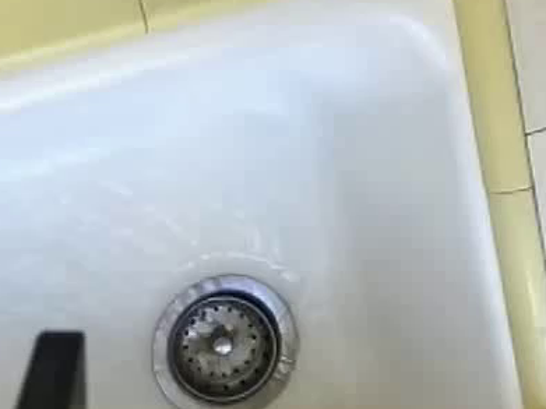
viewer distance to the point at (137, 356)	72.7cm.
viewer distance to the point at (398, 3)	58.3cm.
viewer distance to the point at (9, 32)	49.2cm.
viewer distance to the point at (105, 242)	70.6cm.
